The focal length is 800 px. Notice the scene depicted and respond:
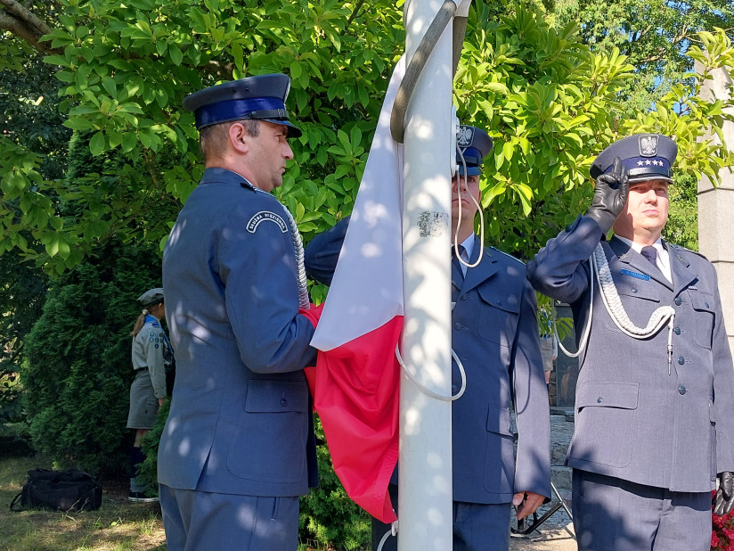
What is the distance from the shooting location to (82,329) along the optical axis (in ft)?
29.3

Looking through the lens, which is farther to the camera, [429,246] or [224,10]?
[224,10]

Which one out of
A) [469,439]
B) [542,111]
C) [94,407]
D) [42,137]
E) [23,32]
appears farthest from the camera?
[42,137]

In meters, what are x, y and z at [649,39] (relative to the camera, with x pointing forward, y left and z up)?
(20.49, -7.31, 6.09)

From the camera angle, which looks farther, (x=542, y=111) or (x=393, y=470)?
(x=542, y=111)

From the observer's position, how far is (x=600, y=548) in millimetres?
2764

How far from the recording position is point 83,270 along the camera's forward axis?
8845 millimetres

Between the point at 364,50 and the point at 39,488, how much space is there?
588 cm

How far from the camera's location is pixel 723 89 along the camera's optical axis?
467 centimetres

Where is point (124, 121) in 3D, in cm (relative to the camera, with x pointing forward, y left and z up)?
(337, 102, 65)

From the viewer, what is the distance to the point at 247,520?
213 cm

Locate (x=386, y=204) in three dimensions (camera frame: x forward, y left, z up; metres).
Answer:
(1.96, -0.05, 0.17)

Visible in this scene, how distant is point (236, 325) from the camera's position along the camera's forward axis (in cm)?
211

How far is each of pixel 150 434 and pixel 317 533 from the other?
2.38m

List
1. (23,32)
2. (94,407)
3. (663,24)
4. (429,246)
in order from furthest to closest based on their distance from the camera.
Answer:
1. (663,24)
2. (94,407)
3. (23,32)
4. (429,246)

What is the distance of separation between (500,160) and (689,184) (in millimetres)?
18962

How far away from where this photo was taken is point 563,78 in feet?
13.1

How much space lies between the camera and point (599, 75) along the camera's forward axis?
3.96 m

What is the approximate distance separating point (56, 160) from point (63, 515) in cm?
568

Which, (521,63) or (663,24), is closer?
(521,63)

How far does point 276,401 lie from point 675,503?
151 centimetres

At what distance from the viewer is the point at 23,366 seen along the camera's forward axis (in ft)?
30.9

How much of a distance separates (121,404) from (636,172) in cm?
720
